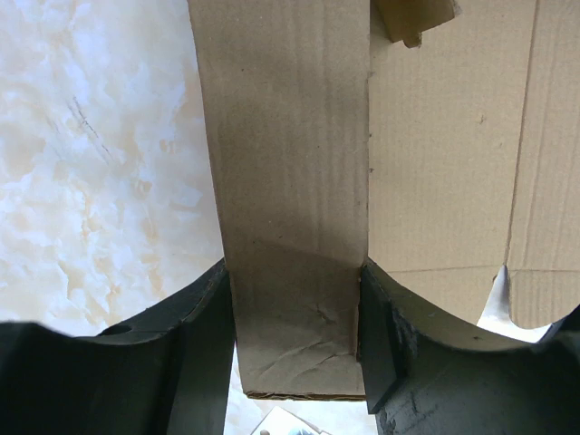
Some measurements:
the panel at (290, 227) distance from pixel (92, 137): 148 millimetres
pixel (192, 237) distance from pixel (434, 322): 167 millimetres
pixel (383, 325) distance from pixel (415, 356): 22 millimetres
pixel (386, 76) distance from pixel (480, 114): 54 millimetres
